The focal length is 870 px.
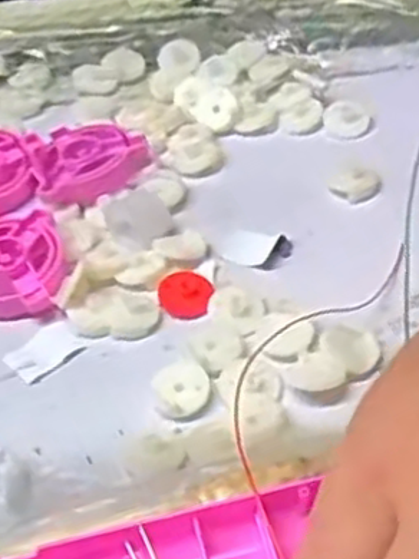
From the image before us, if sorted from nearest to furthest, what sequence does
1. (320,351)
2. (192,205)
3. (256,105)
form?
(320,351) → (192,205) → (256,105)

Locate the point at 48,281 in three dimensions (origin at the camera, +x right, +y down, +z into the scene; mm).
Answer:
(-68, 2, 377)

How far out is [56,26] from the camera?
517 mm

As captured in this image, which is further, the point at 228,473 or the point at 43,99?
the point at 43,99

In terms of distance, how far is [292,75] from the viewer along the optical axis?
0.47 meters

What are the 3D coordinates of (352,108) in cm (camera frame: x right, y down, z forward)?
(7.2, -8.5, 44.5)

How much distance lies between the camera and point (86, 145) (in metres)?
0.42

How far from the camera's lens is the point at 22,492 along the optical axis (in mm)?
300

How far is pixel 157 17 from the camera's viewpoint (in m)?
0.51

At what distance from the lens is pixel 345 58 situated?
485 mm

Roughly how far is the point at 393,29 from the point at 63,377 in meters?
0.28

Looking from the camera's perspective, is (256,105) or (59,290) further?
(256,105)

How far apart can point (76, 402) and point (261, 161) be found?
0.17 metres

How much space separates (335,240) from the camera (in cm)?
39.0

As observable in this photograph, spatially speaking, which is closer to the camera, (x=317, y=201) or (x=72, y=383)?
(x=72, y=383)

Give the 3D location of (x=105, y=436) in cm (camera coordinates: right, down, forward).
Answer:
(-3.9, 5.9, 32.5)

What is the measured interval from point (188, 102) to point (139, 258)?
0.368 feet

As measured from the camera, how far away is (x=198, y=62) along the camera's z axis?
486 millimetres

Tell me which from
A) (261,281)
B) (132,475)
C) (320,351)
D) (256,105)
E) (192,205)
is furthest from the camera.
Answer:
(256,105)

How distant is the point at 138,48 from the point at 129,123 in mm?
63

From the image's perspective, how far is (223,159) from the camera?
438 millimetres

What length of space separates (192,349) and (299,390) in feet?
0.15

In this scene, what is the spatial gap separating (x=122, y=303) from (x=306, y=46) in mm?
204
